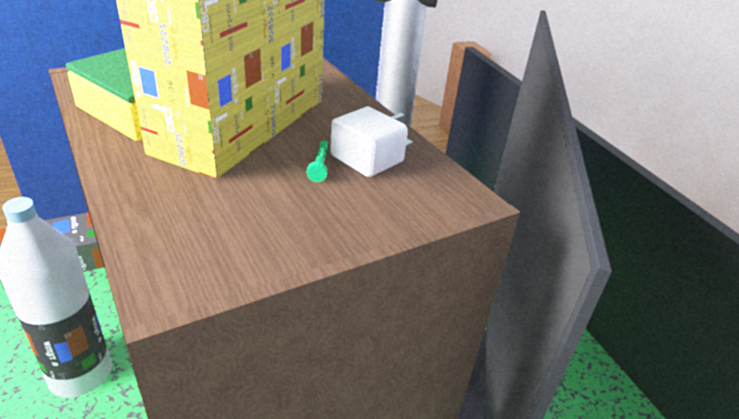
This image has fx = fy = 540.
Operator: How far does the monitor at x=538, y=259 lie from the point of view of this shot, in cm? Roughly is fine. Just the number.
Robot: 50
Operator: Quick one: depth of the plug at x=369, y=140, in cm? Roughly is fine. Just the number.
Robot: 39
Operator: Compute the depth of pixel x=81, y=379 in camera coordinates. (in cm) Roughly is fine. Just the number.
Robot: 77
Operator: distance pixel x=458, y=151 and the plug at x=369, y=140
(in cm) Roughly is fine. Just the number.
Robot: 94
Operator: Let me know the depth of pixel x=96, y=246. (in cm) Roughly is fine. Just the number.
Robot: 97
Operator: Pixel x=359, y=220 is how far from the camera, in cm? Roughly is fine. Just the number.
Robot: 36
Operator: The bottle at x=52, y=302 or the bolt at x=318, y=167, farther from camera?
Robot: bottle
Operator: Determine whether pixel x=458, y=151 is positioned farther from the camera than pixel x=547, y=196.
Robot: Yes.
